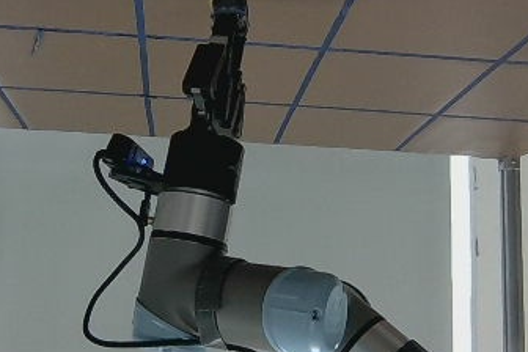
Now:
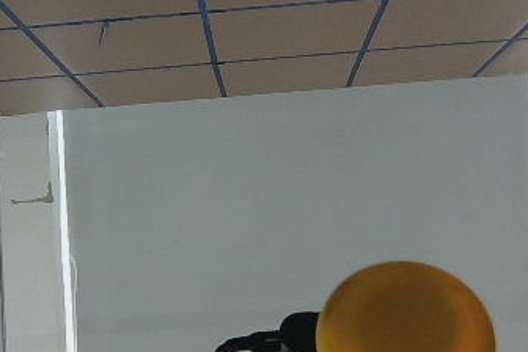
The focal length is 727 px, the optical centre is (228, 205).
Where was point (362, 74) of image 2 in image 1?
[290, 132]
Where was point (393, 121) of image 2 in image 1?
[316, 194]
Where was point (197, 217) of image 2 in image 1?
[109, 265]
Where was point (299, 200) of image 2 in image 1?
hidden
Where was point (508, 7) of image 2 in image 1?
[436, 78]
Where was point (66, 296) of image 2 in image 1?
out of view
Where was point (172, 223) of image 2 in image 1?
[82, 268]
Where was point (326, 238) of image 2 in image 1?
hidden
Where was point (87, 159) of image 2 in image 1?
[3, 192]
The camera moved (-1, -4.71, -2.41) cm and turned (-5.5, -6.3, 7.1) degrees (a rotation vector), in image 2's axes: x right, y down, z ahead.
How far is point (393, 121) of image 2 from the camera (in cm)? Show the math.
Match in image 1: (316, 194)
Lens distortion: small
With the camera's turn undone = (316, 194) rotated by (5.5, 6.3, -7.1) degrees = (393, 107)
Parallax in y = 107 − 121 = -14 px
Pixels from centre = 107 − 205 = -98 px
Depth = (focal length × move down − pixels from centre × move ahead) / parallax = (727 × (-4.71) − (-98) × (-2.41)) / (-14) = (-3424.17 − 236.18) / (-14) = -3660.35 / (-14) = 261.5 cm
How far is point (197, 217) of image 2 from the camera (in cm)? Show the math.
Match in image 1: (109, 265)
Lens distortion: small
With the camera's turn undone = (109, 265) rotated by (5.5, 6.3, -7.1) degrees = (194, 204)
Parallax in y = 204 − 217 = -13 px
Pixels from centre = 204 − 205 = -1 px
Depth = (focal length × move down − pixels from centre × move ahead) / parallax = (727 × (-4.71) − (-1) × (-2.41)) / (-13) = (-3424.17 − 2.41) / (-13) = -3426.58 / (-13) = 263.6 cm
